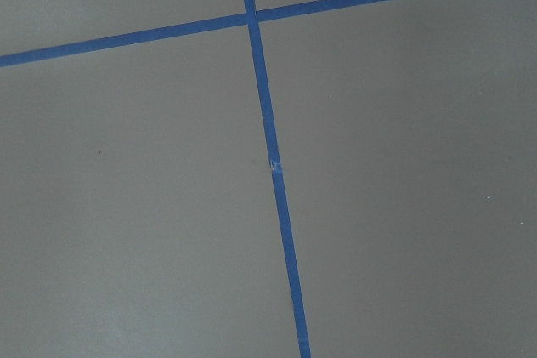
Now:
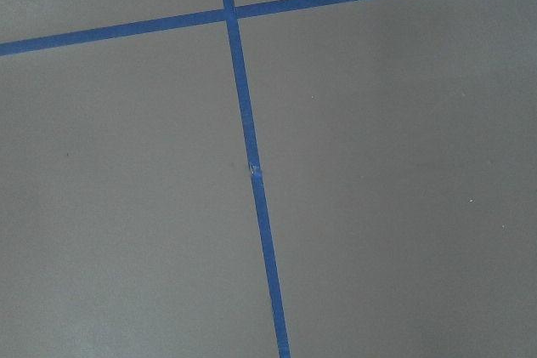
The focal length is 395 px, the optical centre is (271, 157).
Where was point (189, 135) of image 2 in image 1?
[212, 133]
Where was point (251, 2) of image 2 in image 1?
[272, 6]
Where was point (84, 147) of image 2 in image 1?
[115, 145]
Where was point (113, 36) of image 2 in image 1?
[142, 40]
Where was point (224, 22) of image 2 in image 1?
[246, 26]
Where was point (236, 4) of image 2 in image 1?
[257, 8]
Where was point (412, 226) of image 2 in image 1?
[429, 222]
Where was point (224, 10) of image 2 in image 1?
[246, 14]
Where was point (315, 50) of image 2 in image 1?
[333, 51]
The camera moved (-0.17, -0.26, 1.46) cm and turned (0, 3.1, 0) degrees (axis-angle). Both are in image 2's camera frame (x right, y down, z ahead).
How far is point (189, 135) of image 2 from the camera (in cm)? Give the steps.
In image 1: (212, 133)
Lens distortion: small
With the camera's turn undone = (212, 133) rotated by (0, -3.1, 0) degrees = (190, 133)
Shift in y = 133 − 135 = -2 px, too small to triangulate
Estimated depth ≈ 34.3 cm
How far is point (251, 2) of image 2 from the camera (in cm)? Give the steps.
In image 1: (272, 6)
Lens distortion: small
With the camera's turn undone = (272, 6) rotated by (0, -3.1, 0) degrees = (251, 6)
Shift in y = 6 − 2 = 4 px, too small to triangulate
Estimated depth ≈ 33.4 cm
